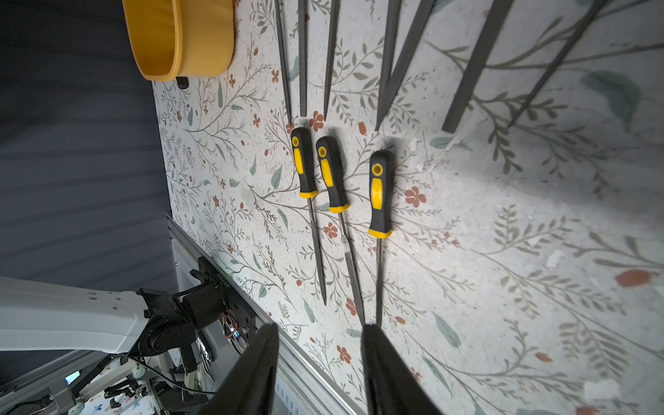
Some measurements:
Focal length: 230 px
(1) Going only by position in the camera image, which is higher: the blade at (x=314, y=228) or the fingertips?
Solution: In the camera image, the blade at (x=314, y=228) appears higher than the fingertips.
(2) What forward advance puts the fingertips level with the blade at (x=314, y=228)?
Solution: I'd say 137 mm.
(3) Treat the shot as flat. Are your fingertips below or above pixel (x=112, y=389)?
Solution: In the shot, the fingertips are above pixel (x=112, y=389).
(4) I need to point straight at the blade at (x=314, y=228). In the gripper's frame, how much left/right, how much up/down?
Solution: Move the gripper 9 mm left and 38 mm down.
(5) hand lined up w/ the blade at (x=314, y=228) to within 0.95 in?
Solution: no
